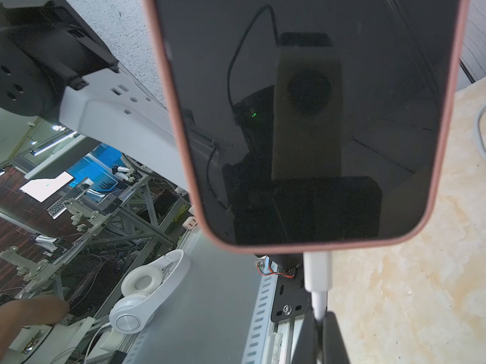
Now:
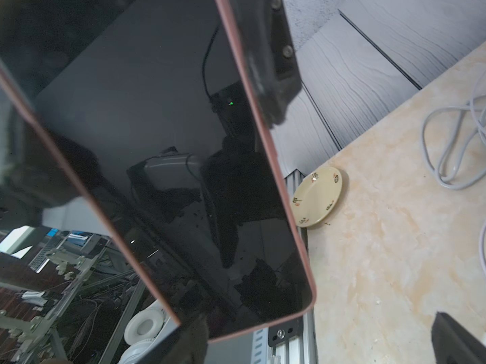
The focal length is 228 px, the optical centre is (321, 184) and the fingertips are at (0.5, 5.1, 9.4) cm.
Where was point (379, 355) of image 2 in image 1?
[405, 352]
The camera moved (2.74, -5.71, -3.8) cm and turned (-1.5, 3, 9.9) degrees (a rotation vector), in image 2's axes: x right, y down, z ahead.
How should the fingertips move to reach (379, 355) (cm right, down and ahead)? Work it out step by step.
Match in image 1: (405, 352)
Lens distortion: small
With the camera's turn undone = (405, 352) rotated by (1.5, -3, -9.9) degrees = (416, 325)
Parallax in x = 416 − 379 = 37 px
Pixels from centre = 416 − 321 = 95 px
Depth = (focal length × move right − pixels from centre × move ahead) ÷ parallax = (228 × 2.74 − 95 × (-3.8)) ÷ 37 = (624.72 − (-361)) ÷ 37 = 985.72 ÷ 37 = 26.6 cm
Right of the camera ≈ 6.8 cm
Down from the camera ≈ 18.6 cm
From the fingertips = (right, down, depth) − fingertips = (6.8, 18.6, 26.6) − (0.5, 5.1, 9.4) = (6.3, 13.5, 17.2) cm
If I closed now, would that point be between the fingertips? no
